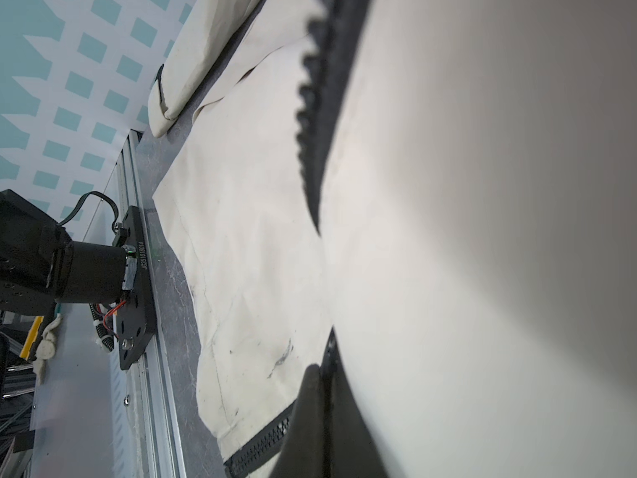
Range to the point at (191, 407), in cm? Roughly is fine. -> 22 centimetres
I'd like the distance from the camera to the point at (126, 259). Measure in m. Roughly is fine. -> 0.33 metres
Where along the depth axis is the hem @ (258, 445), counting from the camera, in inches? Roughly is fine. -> 7 inches
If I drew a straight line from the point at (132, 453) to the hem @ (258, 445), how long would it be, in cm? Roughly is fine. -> 19 centimetres
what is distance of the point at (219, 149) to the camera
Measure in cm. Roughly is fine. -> 26 centimetres
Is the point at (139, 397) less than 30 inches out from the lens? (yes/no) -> Yes
